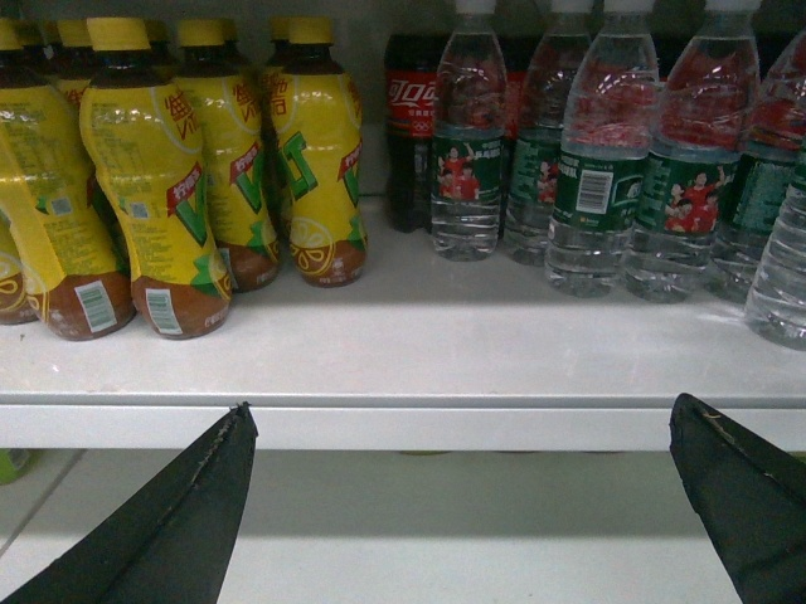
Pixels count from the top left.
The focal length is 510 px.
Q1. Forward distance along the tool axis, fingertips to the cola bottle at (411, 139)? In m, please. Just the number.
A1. 0.424

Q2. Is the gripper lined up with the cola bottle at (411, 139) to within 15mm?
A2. no

